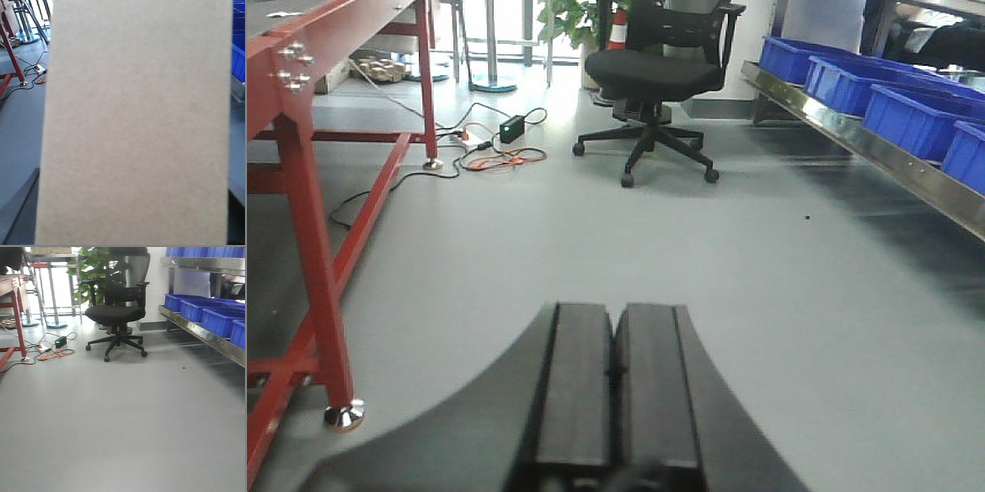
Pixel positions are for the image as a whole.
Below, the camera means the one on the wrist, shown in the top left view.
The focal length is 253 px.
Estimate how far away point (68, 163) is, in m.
0.07
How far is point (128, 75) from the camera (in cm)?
7.2
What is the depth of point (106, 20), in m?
0.07
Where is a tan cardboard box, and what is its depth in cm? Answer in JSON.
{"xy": [136, 128], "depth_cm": 7.1}
